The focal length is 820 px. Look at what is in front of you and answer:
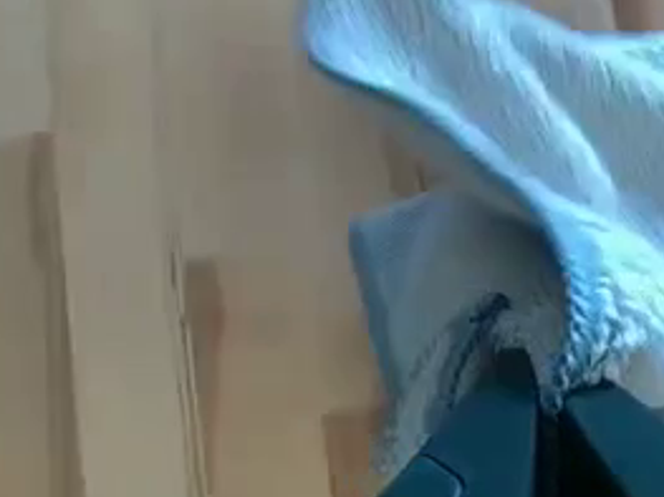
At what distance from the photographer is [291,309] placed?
309 mm

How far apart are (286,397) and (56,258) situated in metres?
0.101

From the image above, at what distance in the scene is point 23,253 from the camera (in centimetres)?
32.7

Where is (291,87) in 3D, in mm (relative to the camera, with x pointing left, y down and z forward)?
(14, -62, 320)

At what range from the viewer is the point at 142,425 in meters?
0.312

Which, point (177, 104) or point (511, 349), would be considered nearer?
point (511, 349)

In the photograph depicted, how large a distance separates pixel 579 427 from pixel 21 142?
0.974ft

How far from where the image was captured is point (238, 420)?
1.006ft

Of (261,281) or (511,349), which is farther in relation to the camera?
(261,281)

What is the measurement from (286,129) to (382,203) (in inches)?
1.83

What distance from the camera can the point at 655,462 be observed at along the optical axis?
69mm

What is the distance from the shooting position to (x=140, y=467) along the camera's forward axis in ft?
1.017

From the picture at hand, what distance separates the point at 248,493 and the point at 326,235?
97 mm

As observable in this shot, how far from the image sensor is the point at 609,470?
0.224 feet

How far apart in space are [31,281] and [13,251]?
14 mm

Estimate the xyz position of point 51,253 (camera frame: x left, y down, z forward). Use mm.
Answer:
(102, 2, 326)

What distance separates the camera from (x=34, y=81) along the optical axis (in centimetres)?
33.6

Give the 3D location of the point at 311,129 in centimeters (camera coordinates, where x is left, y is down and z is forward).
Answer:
(0.6, -4.5, 31.7)

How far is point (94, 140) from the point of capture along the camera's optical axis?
32.9cm

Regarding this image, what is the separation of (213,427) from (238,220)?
76mm
